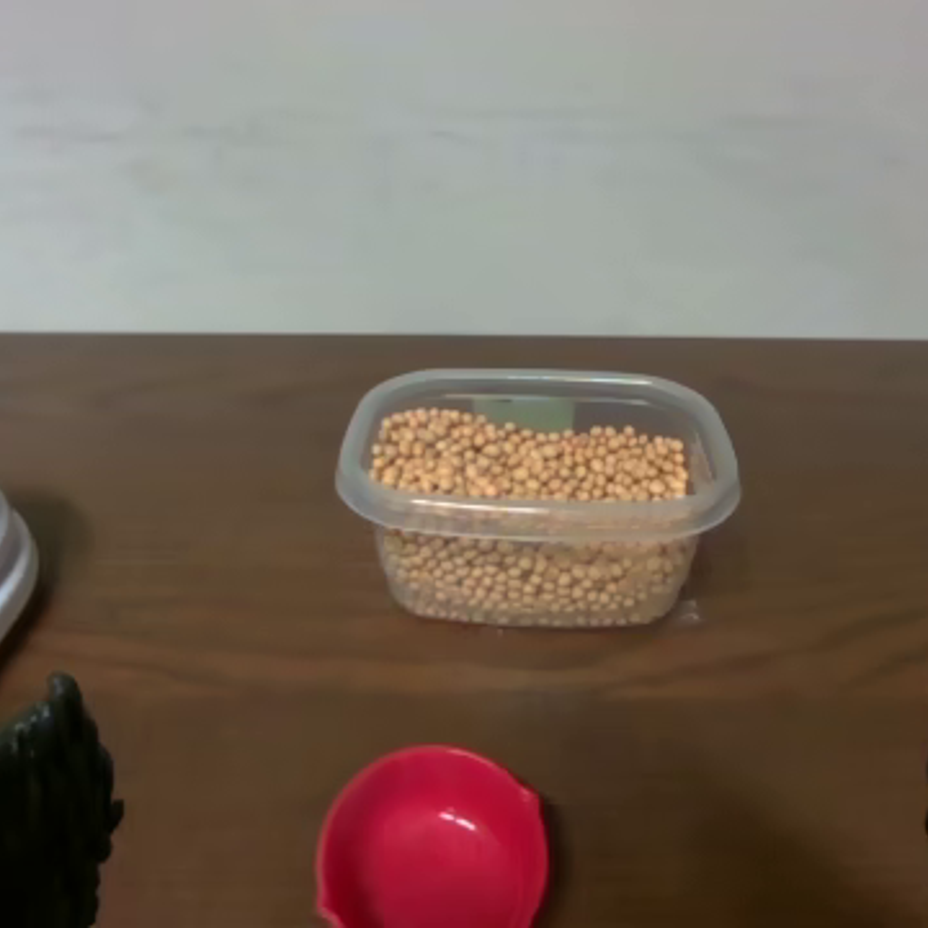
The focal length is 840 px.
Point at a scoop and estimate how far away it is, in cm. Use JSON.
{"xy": [431, 841], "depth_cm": 25.4}
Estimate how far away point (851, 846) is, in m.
0.271
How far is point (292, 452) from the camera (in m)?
0.479
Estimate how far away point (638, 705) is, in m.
0.321
